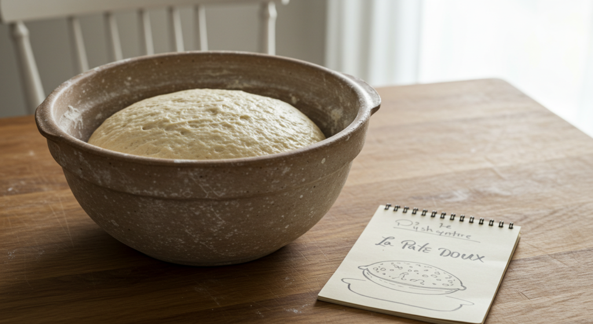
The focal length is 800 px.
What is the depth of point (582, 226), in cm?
78.0
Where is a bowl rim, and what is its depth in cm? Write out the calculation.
Location: (63, 135)
Endpoints: (35, 119), (376, 109)
Size in the image = √((376 − 35)² + (119 − 109)²) = 341 px
True size ≈ 27.8 cm
Depth = focal length × true size / size in the image = 800 × 27.8 / 341 = 65.2 cm
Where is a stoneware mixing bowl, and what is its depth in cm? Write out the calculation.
Location: (208, 187)
Endpoints: (56, 160), (357, 153)
Size in the image = √((357 − 56)² + (160 − 153)²) = 301 px
True size ≈ 24.7 cm
Depth = focal length × true size / size in the image = 800 × 24.7 / 301 = 65.6 cm
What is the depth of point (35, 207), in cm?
80.5
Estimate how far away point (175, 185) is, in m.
0.609
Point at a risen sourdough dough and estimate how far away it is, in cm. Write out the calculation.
Location: (205, 126)
Endpoints: (97, 128), (314, 124)
Size in the image = √((314 − 97)² + (128 − 124)²) = 217 px
True size ≈ 19.4 cm
Depth = focal length × true size / size in the image = 800 × 19.4 / 217 = 71.5 cm
